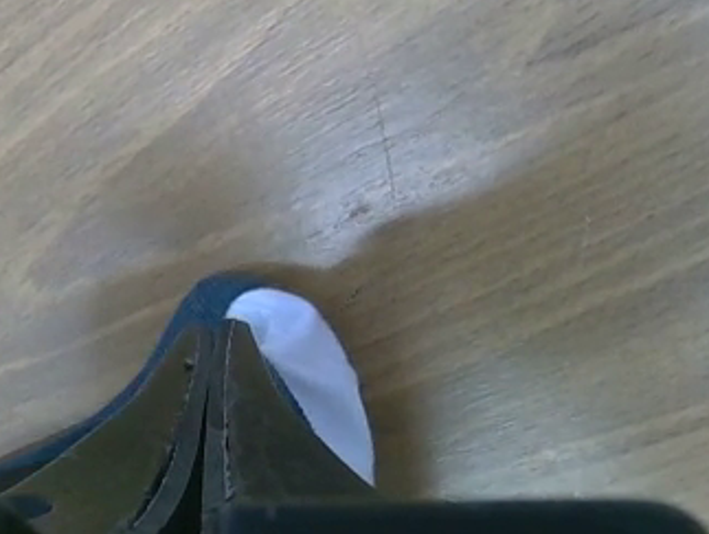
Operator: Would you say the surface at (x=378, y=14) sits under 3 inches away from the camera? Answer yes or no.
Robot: No.
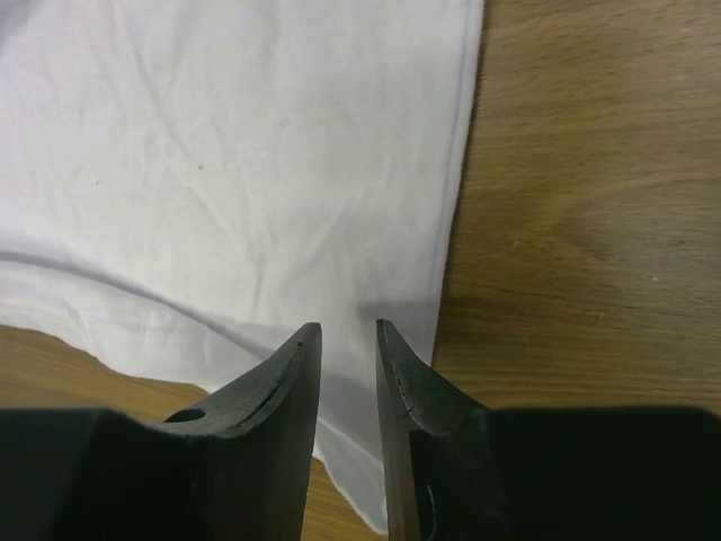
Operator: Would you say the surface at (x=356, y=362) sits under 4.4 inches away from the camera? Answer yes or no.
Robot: No.
